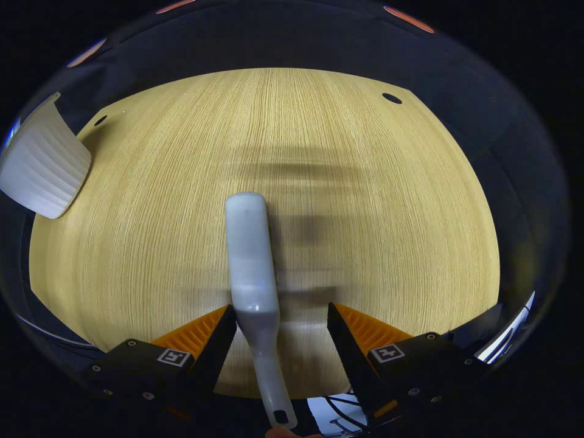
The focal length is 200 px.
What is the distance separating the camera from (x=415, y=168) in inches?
9.49

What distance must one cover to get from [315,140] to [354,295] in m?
0.215

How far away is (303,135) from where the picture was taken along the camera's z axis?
0.242 m

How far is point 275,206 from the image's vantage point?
0.195m

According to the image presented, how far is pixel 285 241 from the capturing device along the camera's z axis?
182 mm

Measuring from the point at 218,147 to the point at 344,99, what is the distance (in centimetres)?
26.6

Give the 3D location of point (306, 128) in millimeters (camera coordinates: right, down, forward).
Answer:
(23, -147, 250)

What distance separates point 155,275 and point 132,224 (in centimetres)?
7.8

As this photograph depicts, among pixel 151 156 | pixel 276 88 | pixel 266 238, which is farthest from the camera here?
pixel 276 88

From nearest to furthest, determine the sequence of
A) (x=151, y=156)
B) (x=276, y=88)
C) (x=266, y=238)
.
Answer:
1. (x=266, y=238)
2. (x=151, y=156)
3. (x=276, y=88)

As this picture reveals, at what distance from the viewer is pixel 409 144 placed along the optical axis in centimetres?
26.4

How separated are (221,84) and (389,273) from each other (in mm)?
477

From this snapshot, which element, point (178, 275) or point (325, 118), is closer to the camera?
point (178, 275)

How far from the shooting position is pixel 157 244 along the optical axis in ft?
0.550

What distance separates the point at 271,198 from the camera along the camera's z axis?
19.8 cm

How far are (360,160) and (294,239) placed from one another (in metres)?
0.148

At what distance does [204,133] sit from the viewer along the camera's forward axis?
234mm

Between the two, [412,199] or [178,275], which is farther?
[412,199]

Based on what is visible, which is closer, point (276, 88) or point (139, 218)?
point (139, 218)

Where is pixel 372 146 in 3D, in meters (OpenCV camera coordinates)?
(0.118, -0.117, 0.247)

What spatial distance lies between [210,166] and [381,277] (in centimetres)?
23.5

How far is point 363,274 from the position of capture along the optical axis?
0.176m

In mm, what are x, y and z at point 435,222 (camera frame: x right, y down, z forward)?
(190, 3, 206)
